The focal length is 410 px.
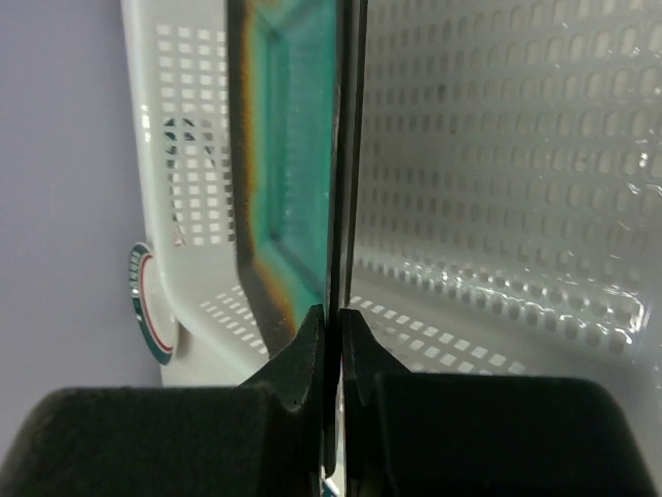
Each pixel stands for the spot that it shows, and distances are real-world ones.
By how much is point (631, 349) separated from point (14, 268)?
2.442 feet

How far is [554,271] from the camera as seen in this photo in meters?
0.20

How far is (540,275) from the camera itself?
0.673 ft

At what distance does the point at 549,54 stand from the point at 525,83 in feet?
0.05

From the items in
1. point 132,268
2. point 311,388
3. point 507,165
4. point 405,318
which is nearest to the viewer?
point 311,388

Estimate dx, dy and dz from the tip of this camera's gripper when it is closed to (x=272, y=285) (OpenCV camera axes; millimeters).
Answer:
(-37, -3, 100)

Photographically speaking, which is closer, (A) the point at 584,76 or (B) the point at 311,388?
(B) the point at 311,388

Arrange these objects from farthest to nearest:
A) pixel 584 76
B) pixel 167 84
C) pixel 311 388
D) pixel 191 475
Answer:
pixel 167 84, pixel 584 76, pixel 311 388, pixel 191 475

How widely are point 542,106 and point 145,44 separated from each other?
270mm

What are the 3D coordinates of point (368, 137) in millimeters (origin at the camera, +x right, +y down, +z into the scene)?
(22, -77, 275)

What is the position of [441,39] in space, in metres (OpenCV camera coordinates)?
(0.058, -0.117, 0.224)

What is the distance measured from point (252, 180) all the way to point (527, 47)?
17.9cm

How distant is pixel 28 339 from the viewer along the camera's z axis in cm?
63.6

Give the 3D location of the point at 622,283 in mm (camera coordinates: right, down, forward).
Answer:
(125, 14, 176)

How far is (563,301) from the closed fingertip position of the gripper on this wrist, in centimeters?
12.4

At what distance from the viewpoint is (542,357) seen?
211 millimetres

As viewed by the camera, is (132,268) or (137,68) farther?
(132,268)

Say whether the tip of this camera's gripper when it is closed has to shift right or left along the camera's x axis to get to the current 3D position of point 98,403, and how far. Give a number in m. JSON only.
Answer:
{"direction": "left", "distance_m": 0.018}

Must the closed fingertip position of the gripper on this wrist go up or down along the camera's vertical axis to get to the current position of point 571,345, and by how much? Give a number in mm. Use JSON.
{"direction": "down", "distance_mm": 23}

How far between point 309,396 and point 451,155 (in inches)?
7.62

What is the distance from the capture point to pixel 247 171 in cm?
28.2

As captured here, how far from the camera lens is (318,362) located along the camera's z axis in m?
0.09

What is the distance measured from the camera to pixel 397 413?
0.110 ft

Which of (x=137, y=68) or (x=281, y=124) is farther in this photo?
(x=137, y=68)

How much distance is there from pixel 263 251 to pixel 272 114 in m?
0.09

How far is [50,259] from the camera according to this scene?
0.63 m

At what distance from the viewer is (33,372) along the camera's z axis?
2.138ft
